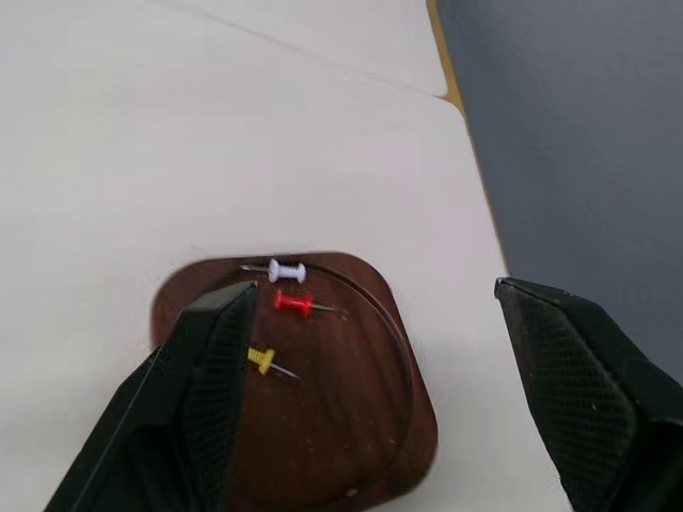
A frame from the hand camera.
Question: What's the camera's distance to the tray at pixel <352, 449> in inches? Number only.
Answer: 8.3

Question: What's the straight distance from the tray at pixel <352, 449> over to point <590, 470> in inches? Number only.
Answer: 6.3

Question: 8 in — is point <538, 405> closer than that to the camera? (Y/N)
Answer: Y

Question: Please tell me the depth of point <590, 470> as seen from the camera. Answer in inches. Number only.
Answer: 2.6

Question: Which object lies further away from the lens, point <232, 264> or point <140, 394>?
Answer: point <232, 264>

